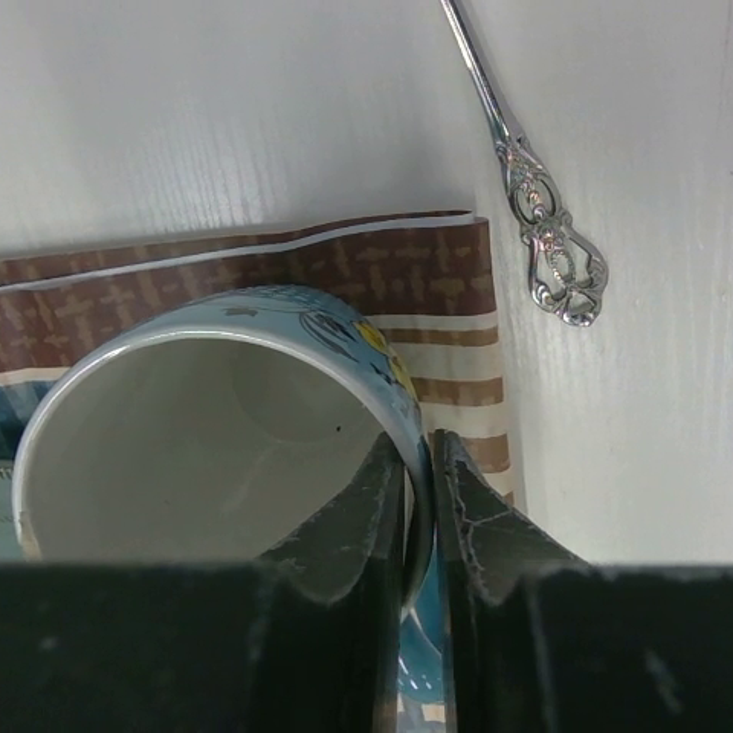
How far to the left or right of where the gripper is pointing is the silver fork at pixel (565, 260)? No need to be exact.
right: 0.05 m
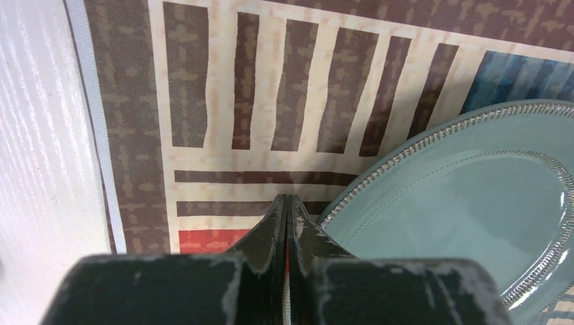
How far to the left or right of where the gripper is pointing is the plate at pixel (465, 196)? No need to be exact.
right: 0.10 m
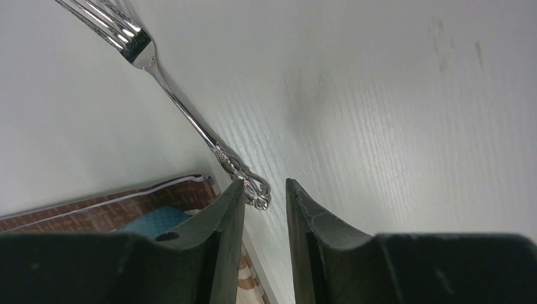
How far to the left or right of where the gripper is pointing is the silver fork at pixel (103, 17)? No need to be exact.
left: 0.12 m
